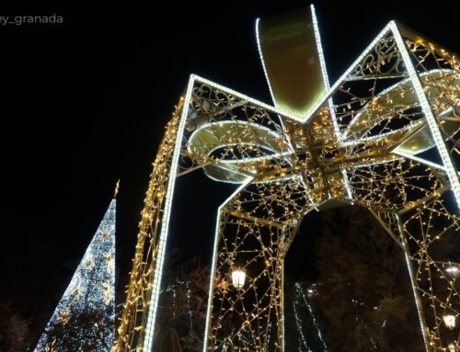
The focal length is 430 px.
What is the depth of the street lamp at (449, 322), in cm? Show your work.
Opposite edges: (450, 314), (450, 329)
Physical size ≈ 28.2 cm
Size in the image = 329 - 314 = 15 px
Distance from the camera = focal length · physical size / size in the image = 430 · 28.2 / 15 = 808.4 cm
